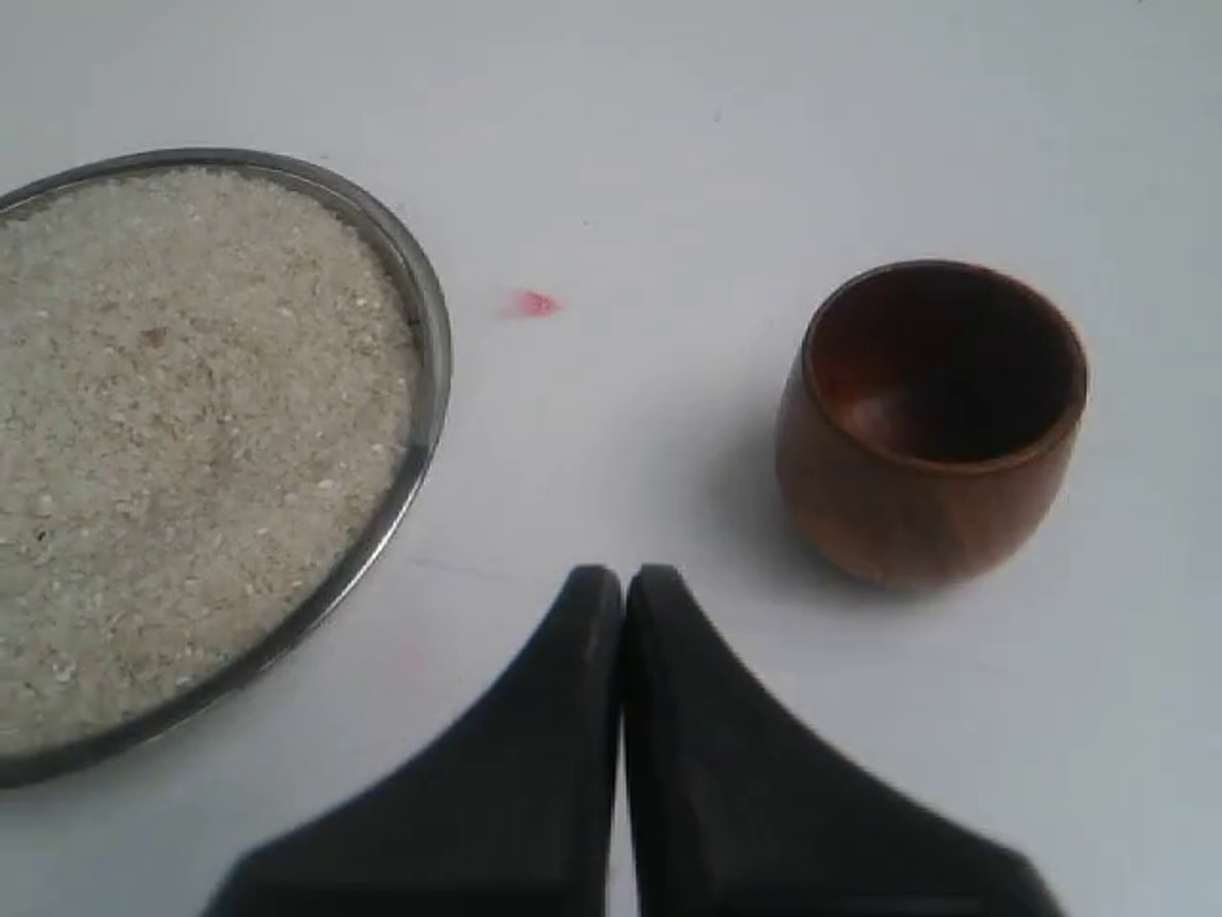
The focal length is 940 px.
[request] Someone told to hand over the left one of the rice and the wooden cup, as seen in this photo, gives the rice. Was that wrong?
[reply] no
[request] If a scanner moves across this frame right to left, which of the wooden cup or the rice gets scanned earlier?
[reply] the wooden cup
